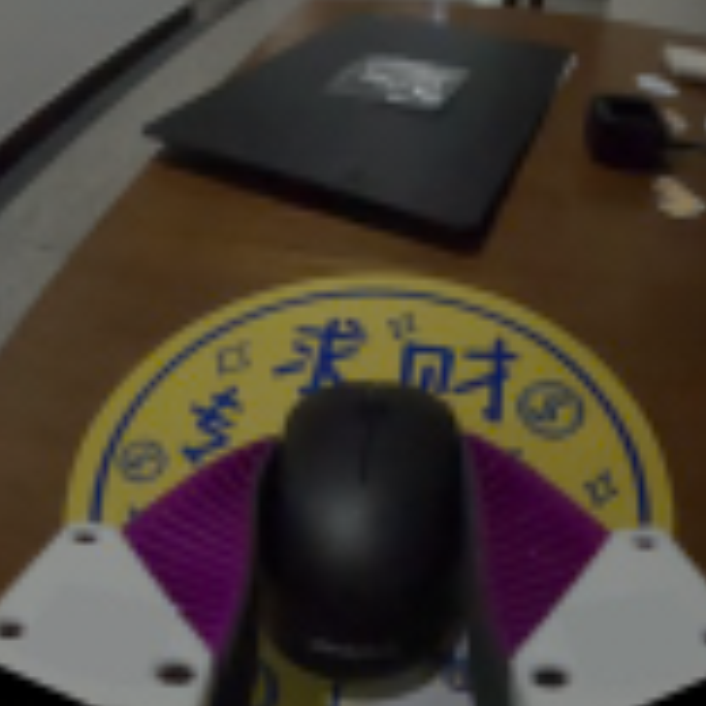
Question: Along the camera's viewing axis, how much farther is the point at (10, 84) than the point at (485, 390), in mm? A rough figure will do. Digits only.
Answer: 1371

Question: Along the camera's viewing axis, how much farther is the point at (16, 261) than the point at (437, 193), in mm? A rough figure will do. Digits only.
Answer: 1141

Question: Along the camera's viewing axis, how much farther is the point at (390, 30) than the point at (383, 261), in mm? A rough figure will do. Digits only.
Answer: 201

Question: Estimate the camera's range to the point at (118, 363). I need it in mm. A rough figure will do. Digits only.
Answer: 254

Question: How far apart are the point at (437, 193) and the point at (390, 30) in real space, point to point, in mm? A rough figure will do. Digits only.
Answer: 286

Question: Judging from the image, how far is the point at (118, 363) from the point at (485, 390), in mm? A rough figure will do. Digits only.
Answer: 159

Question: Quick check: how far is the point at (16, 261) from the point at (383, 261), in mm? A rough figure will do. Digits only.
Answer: 1502

